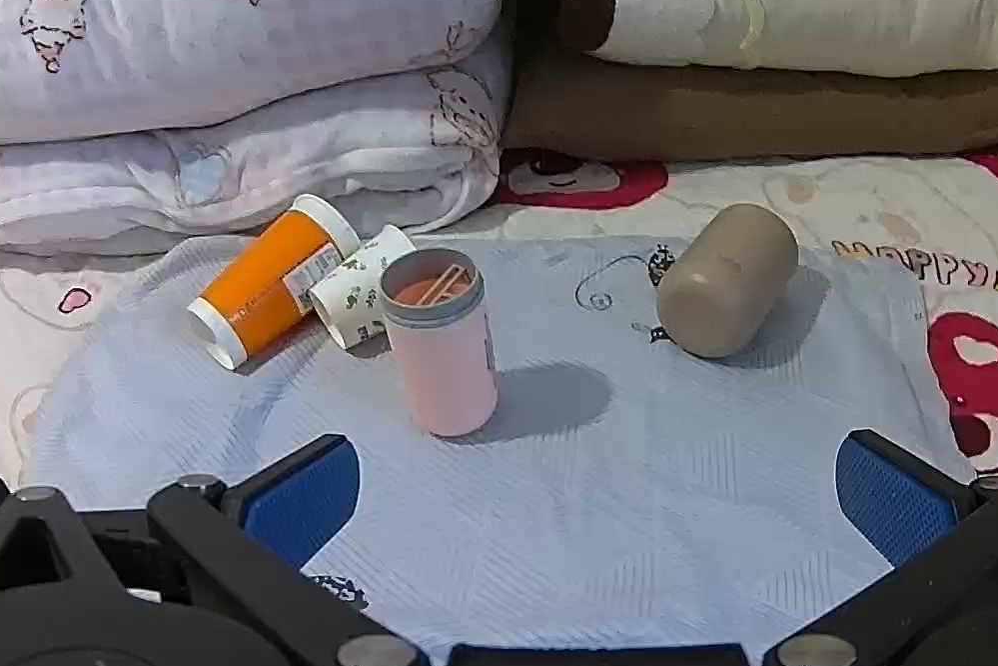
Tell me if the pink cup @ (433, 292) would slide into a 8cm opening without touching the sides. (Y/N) Y
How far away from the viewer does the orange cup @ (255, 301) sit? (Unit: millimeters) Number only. 505
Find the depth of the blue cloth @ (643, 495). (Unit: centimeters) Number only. 43.5
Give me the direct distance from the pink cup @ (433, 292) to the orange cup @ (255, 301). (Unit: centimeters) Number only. 17.6
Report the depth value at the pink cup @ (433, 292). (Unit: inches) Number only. 16.7
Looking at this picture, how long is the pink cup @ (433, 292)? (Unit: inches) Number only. 4.7
